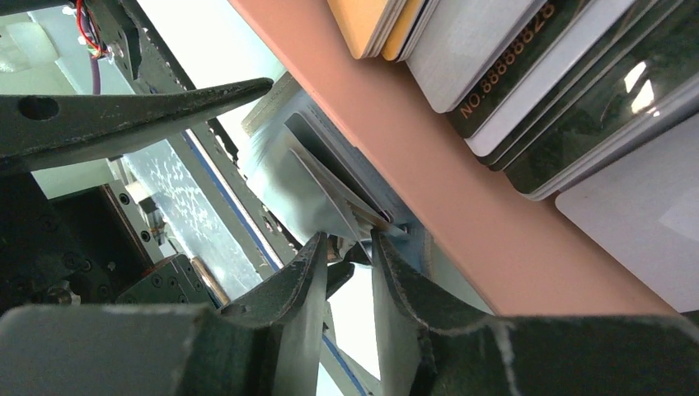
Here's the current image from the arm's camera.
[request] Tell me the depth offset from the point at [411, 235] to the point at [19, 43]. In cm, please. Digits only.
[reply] 44.5
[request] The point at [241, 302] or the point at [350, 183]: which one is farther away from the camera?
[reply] point at [350, 183]
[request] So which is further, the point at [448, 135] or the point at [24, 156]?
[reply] point at [24, 156]
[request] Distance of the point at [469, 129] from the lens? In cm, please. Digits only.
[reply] 7.1
